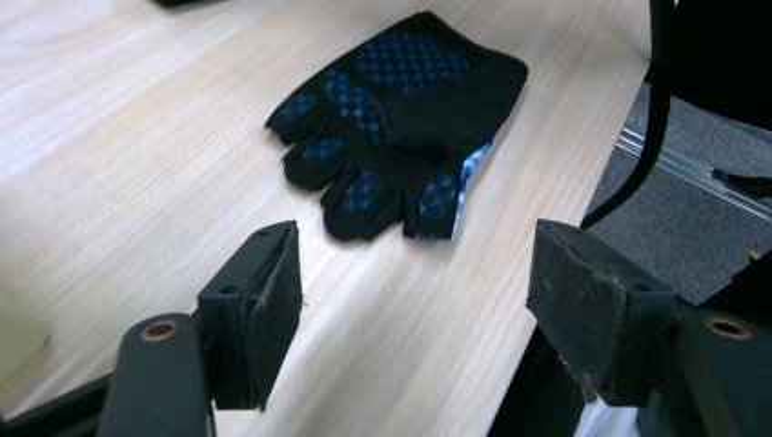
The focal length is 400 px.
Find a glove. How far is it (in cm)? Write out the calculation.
Pixel: (392, 119)
Edge pixels: (301, 87), (474, 168)
Size in the image = sqrt((474 - 301)^2 + (168 - 87)^2) = 191 px
Actual size: about 8.5 cm
Depth = focal length * actual size / size in the image = 400 * 8.5 / 191 = 17.8 cm
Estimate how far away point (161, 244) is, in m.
0.141
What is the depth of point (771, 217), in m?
1.102
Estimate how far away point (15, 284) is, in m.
0.127
